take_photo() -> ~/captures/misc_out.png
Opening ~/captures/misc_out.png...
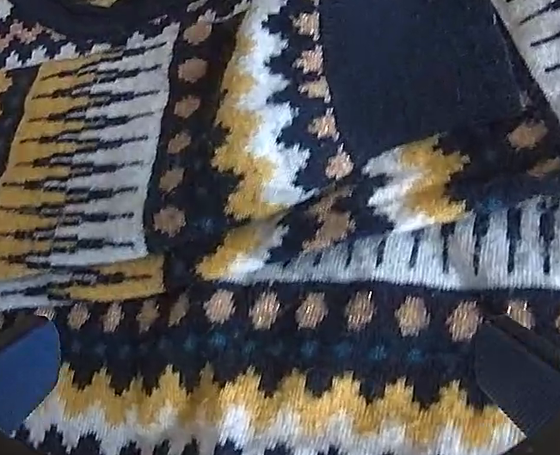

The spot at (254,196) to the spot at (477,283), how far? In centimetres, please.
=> 8.7
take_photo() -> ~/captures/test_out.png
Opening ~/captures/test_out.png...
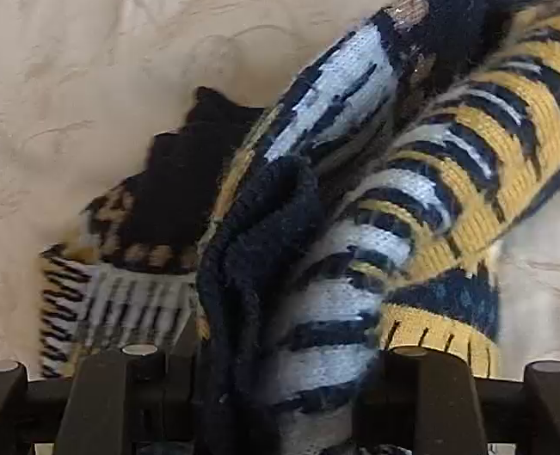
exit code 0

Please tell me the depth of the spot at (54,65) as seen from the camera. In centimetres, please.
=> 52.0
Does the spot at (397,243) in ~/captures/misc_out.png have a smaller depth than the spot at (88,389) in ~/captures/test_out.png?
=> No.
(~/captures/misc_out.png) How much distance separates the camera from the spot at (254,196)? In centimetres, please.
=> 23.8
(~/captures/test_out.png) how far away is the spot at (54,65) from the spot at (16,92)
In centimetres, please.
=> 5.1
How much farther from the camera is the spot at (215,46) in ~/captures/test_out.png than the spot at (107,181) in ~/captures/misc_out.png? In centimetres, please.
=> 10.2
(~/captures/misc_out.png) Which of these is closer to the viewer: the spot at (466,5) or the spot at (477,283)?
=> spot at (477,283)
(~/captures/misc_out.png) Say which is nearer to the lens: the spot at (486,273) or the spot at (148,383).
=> spot at (486,273)
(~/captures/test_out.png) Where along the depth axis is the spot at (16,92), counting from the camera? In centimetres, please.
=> 53.9
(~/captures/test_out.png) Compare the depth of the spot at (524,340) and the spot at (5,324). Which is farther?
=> spot at (5,324)
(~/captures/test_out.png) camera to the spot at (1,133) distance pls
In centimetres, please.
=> 50.7
